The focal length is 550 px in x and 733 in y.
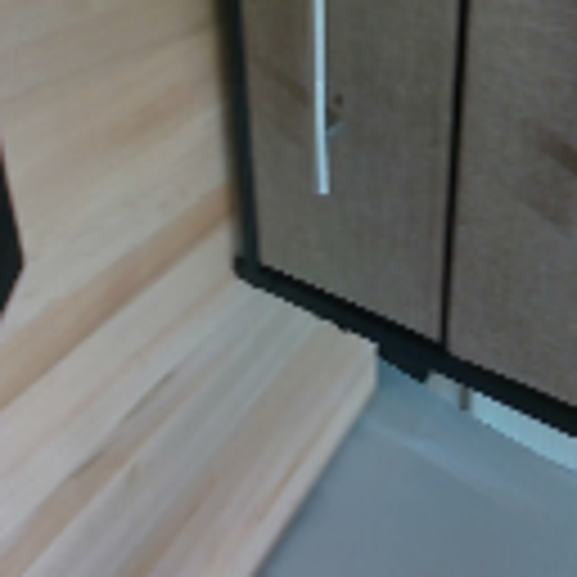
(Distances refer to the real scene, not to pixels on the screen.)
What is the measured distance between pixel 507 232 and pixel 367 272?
12.6 cm

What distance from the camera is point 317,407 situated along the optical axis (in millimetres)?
776

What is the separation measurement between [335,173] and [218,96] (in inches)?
5.39

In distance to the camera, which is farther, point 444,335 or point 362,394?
point 362,394

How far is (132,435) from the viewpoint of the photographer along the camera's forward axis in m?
0.515

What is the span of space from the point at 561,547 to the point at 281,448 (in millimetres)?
375

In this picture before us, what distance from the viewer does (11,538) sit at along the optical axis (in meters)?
0.433

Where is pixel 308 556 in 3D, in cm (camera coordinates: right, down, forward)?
(2.5, 26.0, 72.1)

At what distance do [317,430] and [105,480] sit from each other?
1.155ft

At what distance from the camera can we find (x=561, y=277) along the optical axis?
38.4cm

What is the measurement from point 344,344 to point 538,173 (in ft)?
1.504

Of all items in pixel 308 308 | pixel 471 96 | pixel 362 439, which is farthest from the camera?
pixel 362 439

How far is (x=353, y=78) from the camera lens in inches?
17.46

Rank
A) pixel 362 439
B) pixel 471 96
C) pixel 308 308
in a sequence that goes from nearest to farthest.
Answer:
pixel 471 96 → pixel 308 308 → pixel 362 439

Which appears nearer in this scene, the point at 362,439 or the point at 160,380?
the point at 160,380

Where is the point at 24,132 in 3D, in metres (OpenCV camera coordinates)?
(-0.185, -0.081, 0.394)

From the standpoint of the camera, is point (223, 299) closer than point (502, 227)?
No

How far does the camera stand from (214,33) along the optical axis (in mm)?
519

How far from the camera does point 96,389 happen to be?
47.5 cm

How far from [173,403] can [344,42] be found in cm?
30.0

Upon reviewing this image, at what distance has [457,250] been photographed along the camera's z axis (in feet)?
1.401

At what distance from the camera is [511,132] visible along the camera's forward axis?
378 millimetres

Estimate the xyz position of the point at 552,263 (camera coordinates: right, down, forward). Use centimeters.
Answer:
(18.0, -1.2, 38.5)
